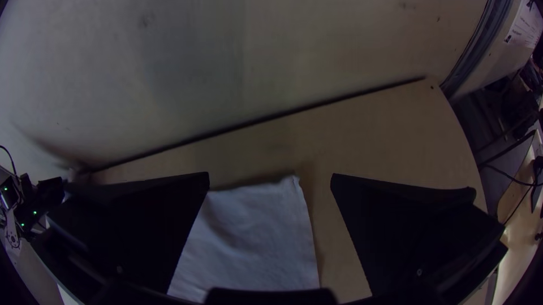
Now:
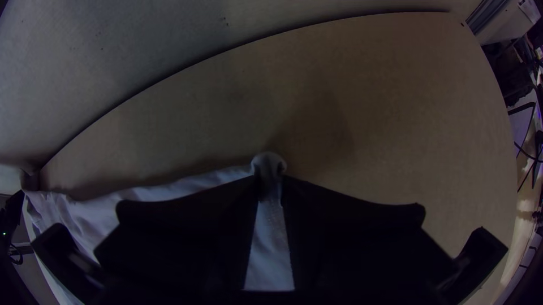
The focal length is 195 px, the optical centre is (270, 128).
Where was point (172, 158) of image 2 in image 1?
[234, 176]
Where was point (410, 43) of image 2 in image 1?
[376, 114]
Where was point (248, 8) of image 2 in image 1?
[281, 98]
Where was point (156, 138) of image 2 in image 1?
[224, 164]
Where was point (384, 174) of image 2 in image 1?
hidden
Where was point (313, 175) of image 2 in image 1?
[308, 188]
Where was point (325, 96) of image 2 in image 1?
[318, 149]
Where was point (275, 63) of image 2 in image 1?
[294, 131]
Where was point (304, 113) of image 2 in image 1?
[306, 158]
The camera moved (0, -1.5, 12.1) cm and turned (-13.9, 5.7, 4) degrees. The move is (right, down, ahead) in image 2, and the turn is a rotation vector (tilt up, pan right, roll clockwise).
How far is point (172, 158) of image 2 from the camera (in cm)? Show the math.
In image 1: (234, 176)
Lens distortion: too large to triangulate
Depth ≈ 12.1 cm
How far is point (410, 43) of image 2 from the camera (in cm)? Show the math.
In image 1: (376, 114)
Lens distortion: too large to triangulate
Depth ≈ 12.3 cm
